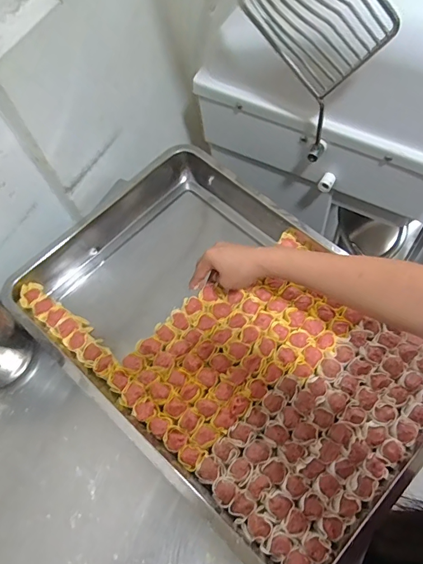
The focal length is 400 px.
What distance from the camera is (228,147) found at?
2.683 feet

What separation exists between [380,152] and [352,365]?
33.6 cm

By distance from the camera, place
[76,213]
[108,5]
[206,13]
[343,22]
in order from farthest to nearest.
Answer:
[206,13] → [76,213] → [108,5] → [343,22]

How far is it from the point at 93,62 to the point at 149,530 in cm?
65.5

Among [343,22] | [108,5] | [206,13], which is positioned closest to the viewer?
[343,22]

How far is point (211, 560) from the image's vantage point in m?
0.440

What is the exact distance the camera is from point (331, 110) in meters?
0.636

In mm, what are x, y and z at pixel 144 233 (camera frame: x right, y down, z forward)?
(-105, -72, 679)

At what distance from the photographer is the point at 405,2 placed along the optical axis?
83.1 centimetres

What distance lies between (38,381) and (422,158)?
651mm

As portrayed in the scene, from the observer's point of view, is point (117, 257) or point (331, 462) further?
point (117, 257)

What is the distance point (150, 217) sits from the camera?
69.1 cm

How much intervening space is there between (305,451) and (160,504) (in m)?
0.195

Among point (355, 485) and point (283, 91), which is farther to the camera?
point (283, 91)

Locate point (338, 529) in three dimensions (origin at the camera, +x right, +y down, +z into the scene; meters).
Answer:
(0.146, 0.285, 0.411)

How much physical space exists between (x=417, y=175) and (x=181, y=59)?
485 millimetres

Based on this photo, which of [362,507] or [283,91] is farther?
[283,91]

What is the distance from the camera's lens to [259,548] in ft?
1.367

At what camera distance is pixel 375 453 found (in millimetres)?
450

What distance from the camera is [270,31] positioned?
1.860ft

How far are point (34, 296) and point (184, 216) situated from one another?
0.260 m

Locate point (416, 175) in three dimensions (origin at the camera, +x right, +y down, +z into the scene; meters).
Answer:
(0.318, -0.159, 0.619)

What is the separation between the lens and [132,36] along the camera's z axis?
2.292 feet
